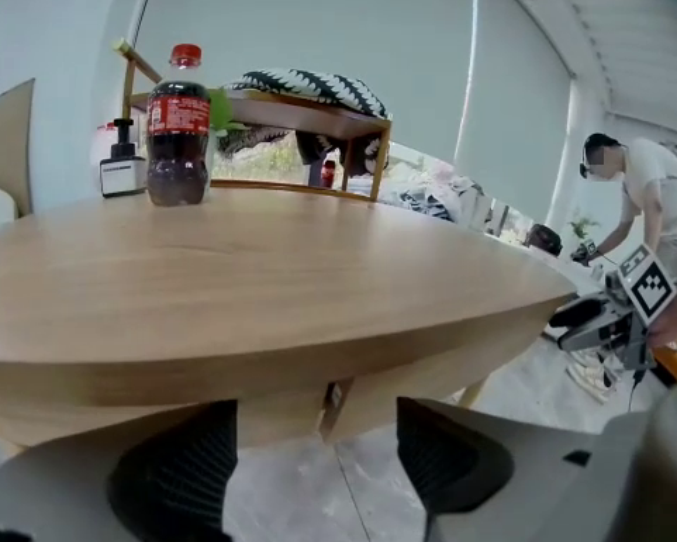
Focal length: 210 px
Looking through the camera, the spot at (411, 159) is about 1.387 metres away.
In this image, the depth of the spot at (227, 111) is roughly 0.250 metres.
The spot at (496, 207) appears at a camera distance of 1.605 metres.
